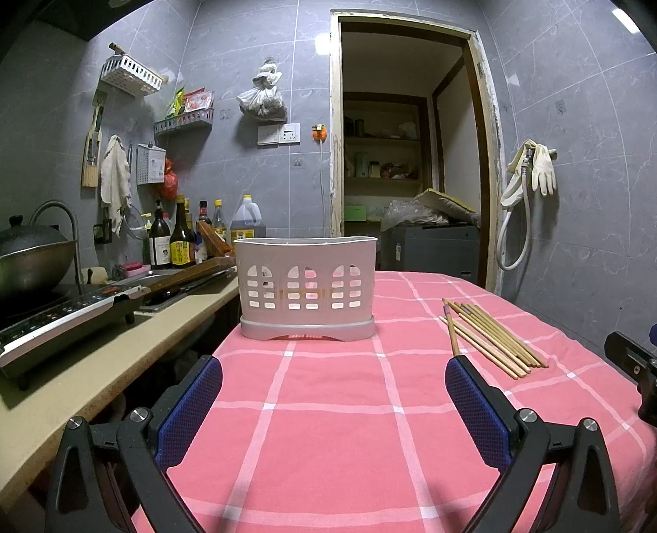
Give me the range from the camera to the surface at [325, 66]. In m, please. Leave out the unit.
0.912
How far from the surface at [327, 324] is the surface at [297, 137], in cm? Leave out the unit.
87.0
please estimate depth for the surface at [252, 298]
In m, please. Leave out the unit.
0.337
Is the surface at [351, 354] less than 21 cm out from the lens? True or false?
False
